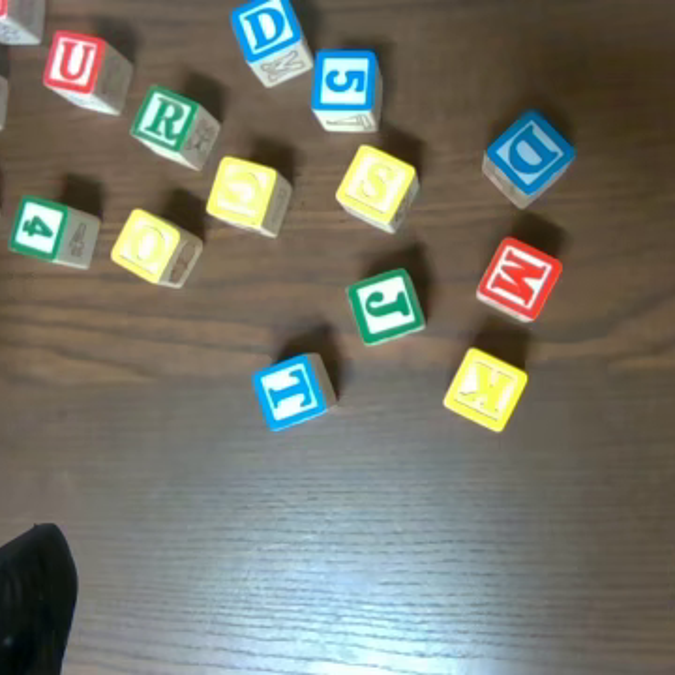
Moving leftward in the image from the green-R wooden cube at pixel (x=177, y=130), is the gripper heading away from or toward the blue-lettered cube at pixel (x=295, y=390)? Format: JSON
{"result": "away from"}
Looking at a transparency of this image from the side where it reads correctly, is the yellow block at pixel (x=490, y=383) to the left or right? Format: JSON
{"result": "right"}
If a text caption were centered exactly between the yellow block at pixel (x=490, y=383) and the green-R wooden cube at pixel (x=177, y=130), on which side of the caption would the yellow block at pixel (x=490, y=383) be: right or left? Format: JSON
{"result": "right"}
